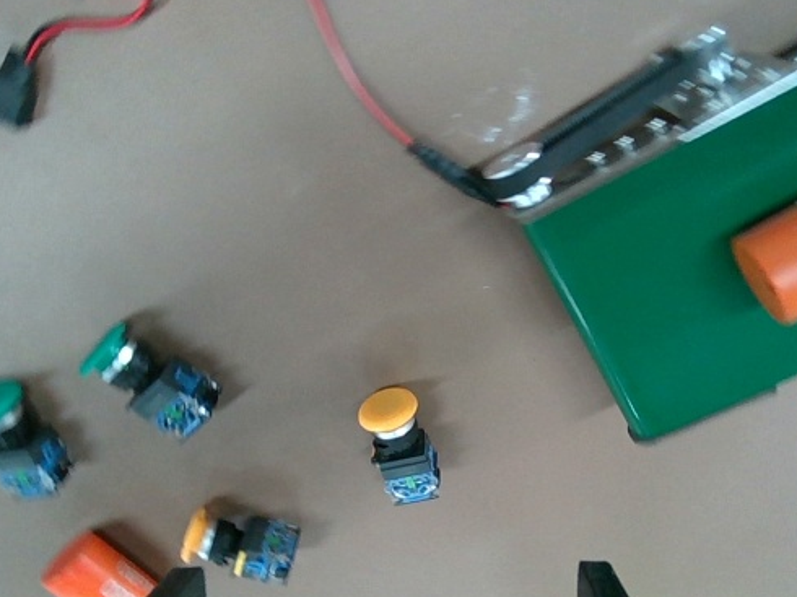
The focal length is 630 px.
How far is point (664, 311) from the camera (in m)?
0.314
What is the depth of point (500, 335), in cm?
39.9
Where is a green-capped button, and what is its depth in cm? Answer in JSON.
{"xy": [100, 358], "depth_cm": 37.3}
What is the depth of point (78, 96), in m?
0.324
